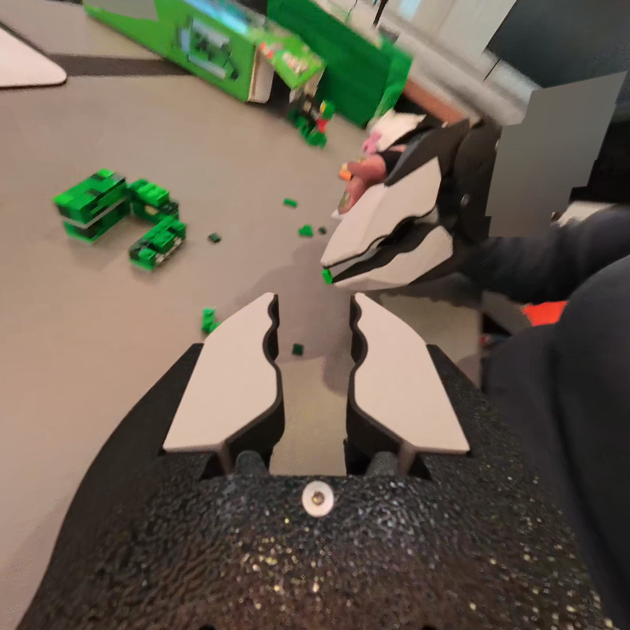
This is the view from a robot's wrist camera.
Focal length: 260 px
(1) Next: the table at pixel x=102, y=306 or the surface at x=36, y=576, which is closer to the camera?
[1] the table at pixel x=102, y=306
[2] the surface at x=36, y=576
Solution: 2
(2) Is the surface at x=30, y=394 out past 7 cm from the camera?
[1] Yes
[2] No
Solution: 1
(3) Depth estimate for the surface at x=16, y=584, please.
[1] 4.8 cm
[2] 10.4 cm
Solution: 2
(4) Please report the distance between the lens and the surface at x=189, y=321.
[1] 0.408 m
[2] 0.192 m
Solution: 2
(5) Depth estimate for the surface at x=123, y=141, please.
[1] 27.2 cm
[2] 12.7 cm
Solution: 1
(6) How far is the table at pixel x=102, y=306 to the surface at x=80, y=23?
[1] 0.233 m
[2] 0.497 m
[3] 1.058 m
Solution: 2
